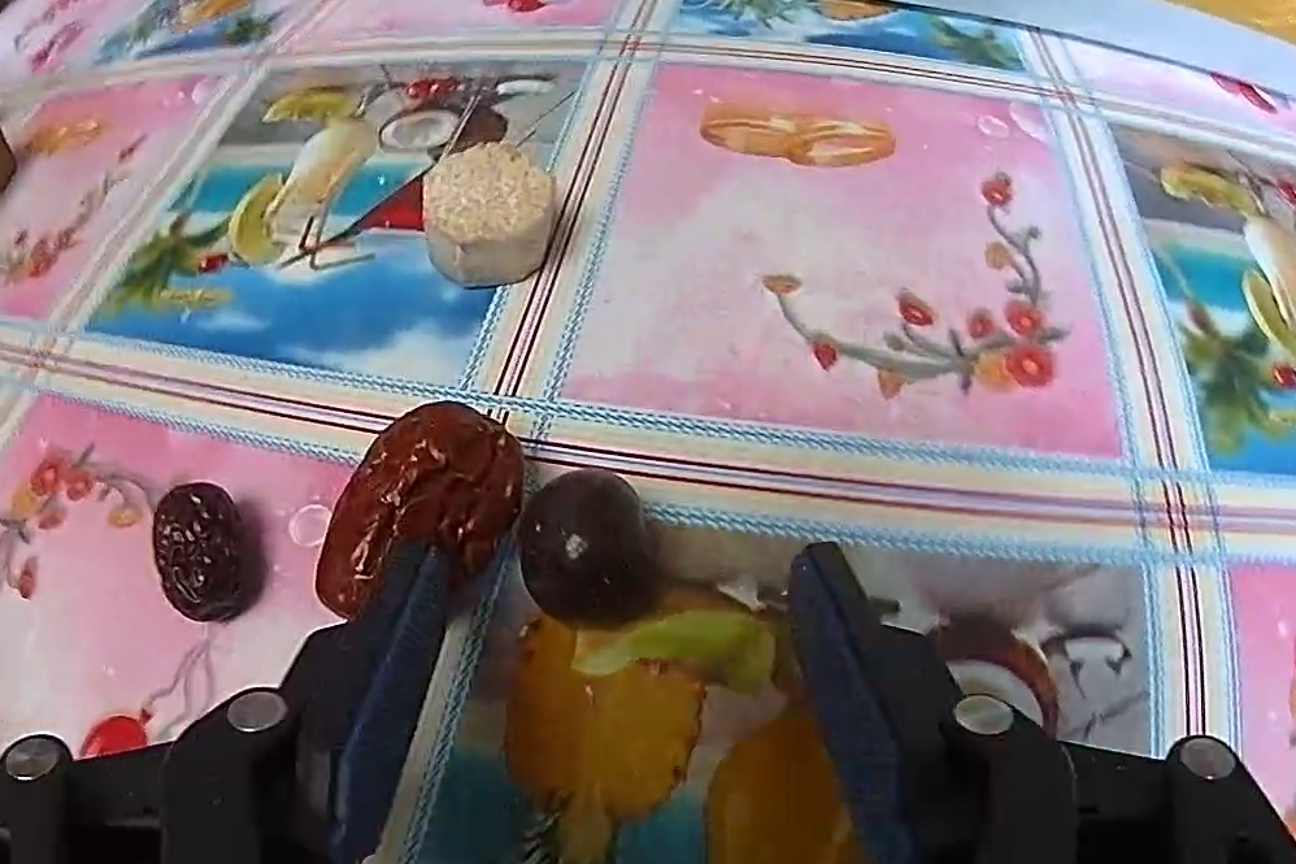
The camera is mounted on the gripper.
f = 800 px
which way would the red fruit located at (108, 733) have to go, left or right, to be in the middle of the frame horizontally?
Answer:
right
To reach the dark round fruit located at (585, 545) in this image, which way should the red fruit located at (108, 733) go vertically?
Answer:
up
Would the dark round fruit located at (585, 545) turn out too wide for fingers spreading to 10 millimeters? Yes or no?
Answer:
yes
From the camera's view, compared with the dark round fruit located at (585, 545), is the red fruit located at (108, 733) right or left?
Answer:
left
